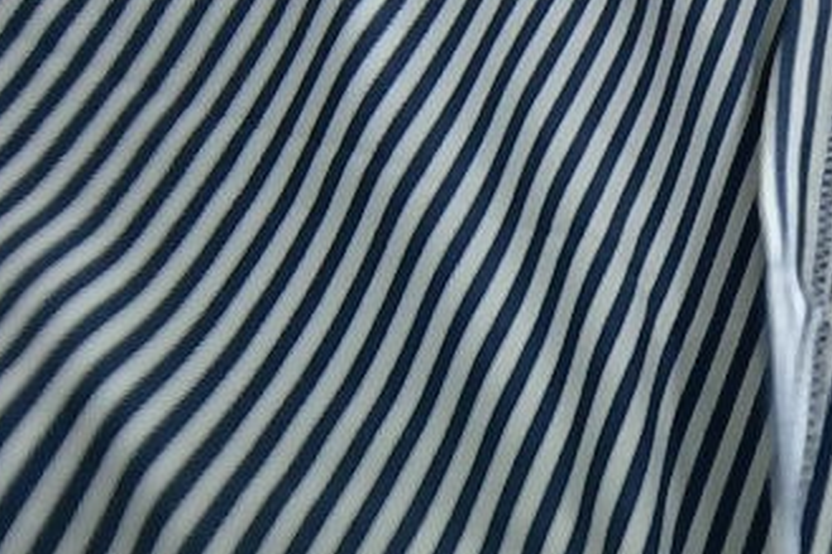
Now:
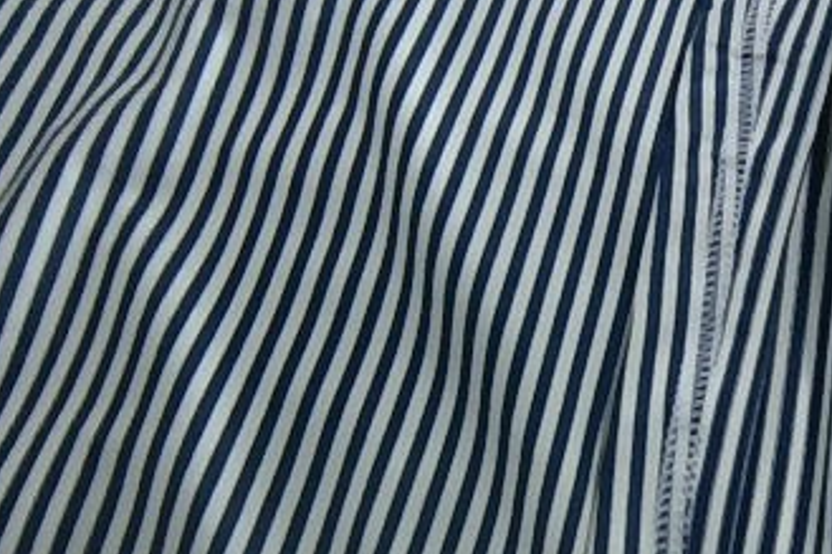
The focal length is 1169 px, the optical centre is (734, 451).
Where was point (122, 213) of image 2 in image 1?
out of view
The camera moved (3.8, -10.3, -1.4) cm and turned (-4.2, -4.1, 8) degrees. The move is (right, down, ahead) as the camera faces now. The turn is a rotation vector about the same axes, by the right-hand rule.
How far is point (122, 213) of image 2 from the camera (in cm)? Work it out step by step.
In image 1: out of view, so can't triangulate
Depth ≈ 25.7 cm
